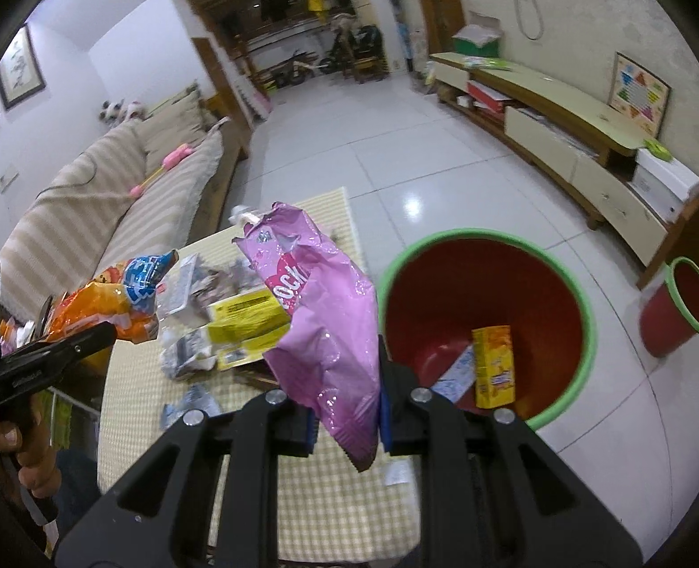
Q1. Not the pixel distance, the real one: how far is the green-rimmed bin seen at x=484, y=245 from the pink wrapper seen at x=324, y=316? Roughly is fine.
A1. Roughly 28cm

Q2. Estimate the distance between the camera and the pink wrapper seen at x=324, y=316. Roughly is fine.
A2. Roughly 10cm

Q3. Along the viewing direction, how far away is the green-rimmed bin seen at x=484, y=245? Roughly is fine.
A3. Roughly 31cm

